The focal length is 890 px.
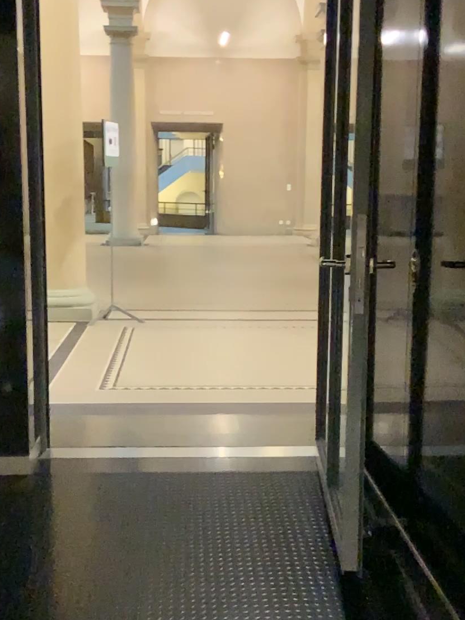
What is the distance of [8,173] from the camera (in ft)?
12.6

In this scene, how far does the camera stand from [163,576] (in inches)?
121

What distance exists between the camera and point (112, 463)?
4255mm

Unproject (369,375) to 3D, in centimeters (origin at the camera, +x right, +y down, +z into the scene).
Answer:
(45, 22, 295)

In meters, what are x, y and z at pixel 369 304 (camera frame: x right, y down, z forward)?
(0.44, -0.02, 2.89)

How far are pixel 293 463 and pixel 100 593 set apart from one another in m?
1.51

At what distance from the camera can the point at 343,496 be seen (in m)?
3.36

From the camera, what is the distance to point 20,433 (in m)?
4.01

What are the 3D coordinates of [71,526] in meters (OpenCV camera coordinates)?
(-0.63, 0.85, 3.49)

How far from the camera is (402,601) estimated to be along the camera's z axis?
115 inches

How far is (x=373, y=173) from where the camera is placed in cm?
284

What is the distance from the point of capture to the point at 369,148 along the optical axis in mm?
2813

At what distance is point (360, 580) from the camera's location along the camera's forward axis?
3.07 meters
